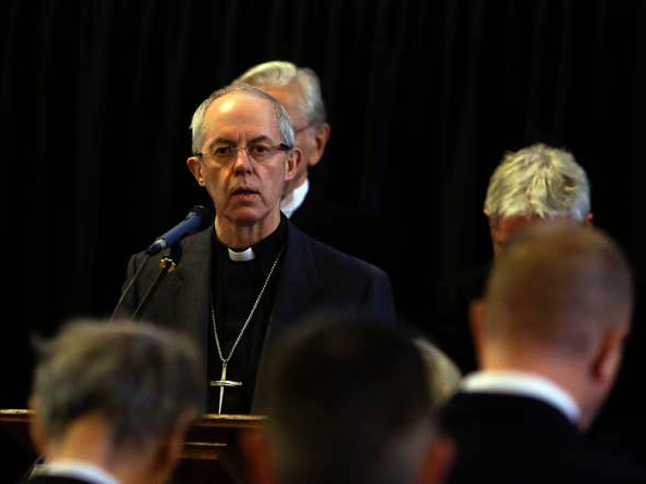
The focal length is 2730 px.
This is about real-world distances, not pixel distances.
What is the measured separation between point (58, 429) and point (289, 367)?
54 centimetres

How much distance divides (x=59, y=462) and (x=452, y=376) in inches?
50.8

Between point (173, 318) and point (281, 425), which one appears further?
point (173, 318)

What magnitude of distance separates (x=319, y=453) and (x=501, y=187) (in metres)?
5.37

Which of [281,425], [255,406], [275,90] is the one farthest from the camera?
[275,90]

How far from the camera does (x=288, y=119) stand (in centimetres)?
952

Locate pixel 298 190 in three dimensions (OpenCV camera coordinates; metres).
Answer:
(-0.10, -0.21, 11.36)

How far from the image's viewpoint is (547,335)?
4.66 metres

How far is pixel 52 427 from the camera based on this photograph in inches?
178

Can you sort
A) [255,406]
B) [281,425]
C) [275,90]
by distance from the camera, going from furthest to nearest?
1. [275,90]
2. [255,406]
3. [281,425]

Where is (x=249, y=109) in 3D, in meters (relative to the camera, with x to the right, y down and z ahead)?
(-0.25, -0.46, 9.36)

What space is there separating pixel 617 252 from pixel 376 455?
1124 millimetres

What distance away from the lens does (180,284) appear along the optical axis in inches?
363

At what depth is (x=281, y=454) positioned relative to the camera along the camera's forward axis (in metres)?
4.09

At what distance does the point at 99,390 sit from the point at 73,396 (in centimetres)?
5

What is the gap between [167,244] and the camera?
8267mm

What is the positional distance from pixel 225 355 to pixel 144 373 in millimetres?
4319

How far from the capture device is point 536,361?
4620mm

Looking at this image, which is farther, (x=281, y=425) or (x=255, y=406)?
(x=255, y=406)

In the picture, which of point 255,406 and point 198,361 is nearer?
point 198,361

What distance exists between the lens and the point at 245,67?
12454 mm

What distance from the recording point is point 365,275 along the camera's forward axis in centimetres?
902

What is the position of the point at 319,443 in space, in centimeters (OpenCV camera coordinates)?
(0, 29, 399)
